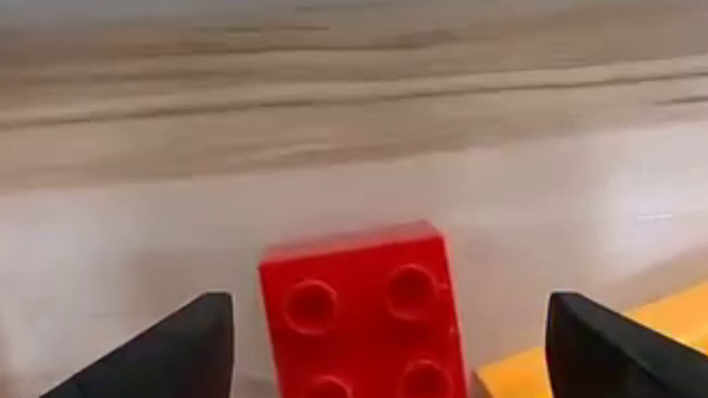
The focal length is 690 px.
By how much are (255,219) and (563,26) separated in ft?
0.224

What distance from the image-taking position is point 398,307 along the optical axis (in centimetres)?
11.1

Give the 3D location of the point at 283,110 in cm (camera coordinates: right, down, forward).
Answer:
(-1.3, -1.7, 13.0)

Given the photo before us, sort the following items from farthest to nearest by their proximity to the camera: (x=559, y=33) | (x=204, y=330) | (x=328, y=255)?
1. (x=559, y=33)
2. (x=328, y=255)
3. (x=204, y=330)

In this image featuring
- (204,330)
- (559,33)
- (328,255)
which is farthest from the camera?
(559,33)

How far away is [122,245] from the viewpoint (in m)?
0.131

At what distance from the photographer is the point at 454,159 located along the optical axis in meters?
0.132

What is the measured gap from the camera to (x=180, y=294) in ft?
0.432

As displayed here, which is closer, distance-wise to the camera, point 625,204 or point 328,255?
point 328,255

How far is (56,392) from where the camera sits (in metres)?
0.070

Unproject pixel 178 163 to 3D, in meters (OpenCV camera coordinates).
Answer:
(-0.033, -0.007, 0.130)

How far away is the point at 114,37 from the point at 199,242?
0.041 meters

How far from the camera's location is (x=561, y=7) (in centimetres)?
13.1

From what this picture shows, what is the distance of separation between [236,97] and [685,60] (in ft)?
0.279

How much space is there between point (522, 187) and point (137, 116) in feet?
0.242

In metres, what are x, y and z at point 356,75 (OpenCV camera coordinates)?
(0.000, -0.023, 0.130)

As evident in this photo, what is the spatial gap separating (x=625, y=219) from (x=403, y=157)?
45 mm

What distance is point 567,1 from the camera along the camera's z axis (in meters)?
0.131

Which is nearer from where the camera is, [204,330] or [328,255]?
[204,330]

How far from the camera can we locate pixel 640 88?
0.435 feet

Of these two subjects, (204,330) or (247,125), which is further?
(247,125)

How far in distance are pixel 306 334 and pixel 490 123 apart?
0.175 feet

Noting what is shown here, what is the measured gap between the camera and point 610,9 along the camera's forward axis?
0.131m
